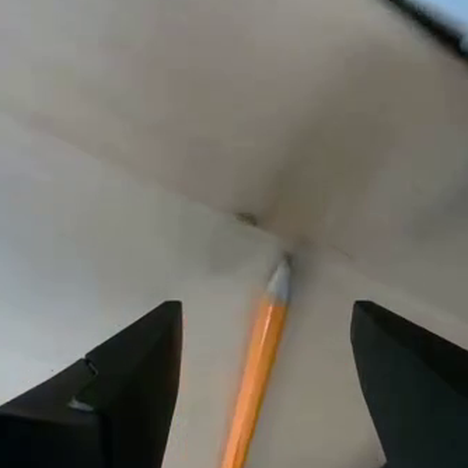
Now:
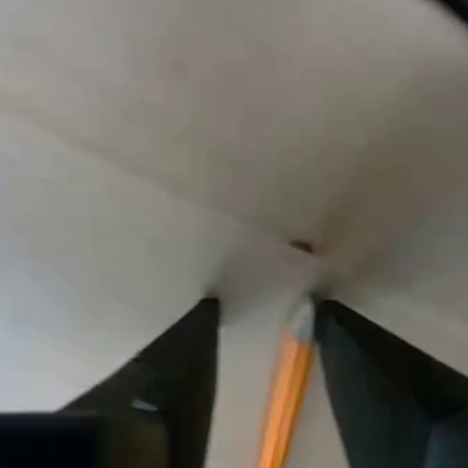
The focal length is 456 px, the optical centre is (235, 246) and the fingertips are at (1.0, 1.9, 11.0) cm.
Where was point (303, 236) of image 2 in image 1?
[247, 209]
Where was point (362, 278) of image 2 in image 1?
[304, 247]
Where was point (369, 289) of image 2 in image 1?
[312, 258]
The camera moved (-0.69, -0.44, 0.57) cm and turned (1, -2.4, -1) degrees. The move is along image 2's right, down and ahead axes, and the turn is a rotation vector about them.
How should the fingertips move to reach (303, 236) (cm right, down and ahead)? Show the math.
Same point in image 1: (247, 209)
Lens distortion: small
Without the rotation = (247, 209) rotated by (-1, 2.4, 1) degrees = (267, 217)
Parallax in x = 267 - 303 = -36 px
Pixels from centre = 267 - 235 = 32 px
Depth = (focal length * move right - pixels from centre * move ahead) / parallax = (456 * (-0.69) - 32 * 0.57) / (-36) = (-314.64 - 18.24) / (-36) = -332.88 / (-36) = 9.2 cm
Right of the camera = (x - centre x) * depth / focal length = (303 - 235) * 9.2 / 456 = 1.4 cm
Down from the camera = (y - centre y) * depth / focal length = (236 - 246) * 9.2 / 456 = -0.2 cm
Offset = (right, down, depth) - fingertips = (1.4, -0.2, 9.2) - (1.0, 1.9, 11.0) = (0.4, -2.1, -1.8) cm
Between the fingers? no
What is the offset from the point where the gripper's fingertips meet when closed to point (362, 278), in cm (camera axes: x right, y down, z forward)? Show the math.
Same point in image 1: (304, 247)
Lens distortion: small
Without the rotation = (304, 247) rotated by (-1, 2.4, 1) degrees = (324, 256)
Parallax in x = 324 - 362 = -38 px
Pixels from centre = 324 - 235 = 89 px
Depth = (focal length * move right - pixels from centre * move ahead) / parallax = (456 * (-0.69) - 89 * 0.57) / (-38) = (-314.64 - 50.73) / (-38) = -365.37 / (-38) = 9.6 cm
Right of the camera = (x - centre x) * depth / focal length = (362 - 235) * 9.6 / 456 = 2.7 cm
Down from the camera = (y - centre y) * depth / focal length = (278 - 246) * 9.6 / 456 = 0.7 cm
Offset = (right, down, depth) - fingertips = (2.7, 0.7, 9.6) - (1.0, 1.9, 11.0) = (1.7, -1.2, -1.4) cm
Between the fingers? maybe
